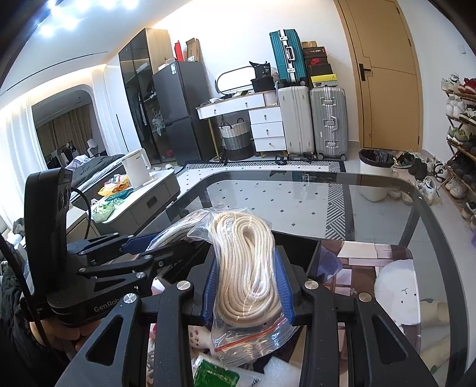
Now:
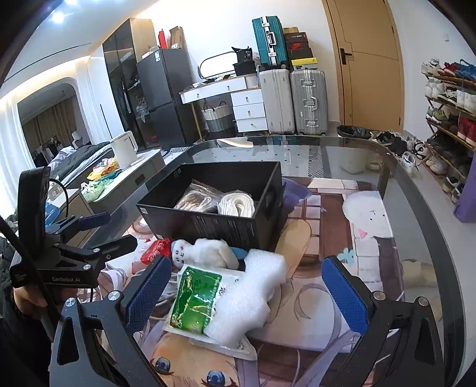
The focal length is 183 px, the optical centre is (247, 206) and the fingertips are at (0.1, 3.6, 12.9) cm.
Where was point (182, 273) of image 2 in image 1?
[197, 365]
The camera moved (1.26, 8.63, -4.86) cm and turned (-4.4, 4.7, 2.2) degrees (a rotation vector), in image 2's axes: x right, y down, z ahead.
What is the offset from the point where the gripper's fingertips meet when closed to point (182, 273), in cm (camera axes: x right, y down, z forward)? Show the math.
Same point in image 1: (197, 365)
Lens distortion: too large to triangulate
Estimated depth ≈ 17.0 cm
Right of the camera ≈ -6.6 cm
Down from the camera ≈ 6.8 cm
From the fingertips = (right, down, depth) - fingertips = (-6.6, 6.8, 17.0) - (0.1, 3.6, 12.9) = (-6.7, 3.2, 4.1) cm
Between the fingers? no
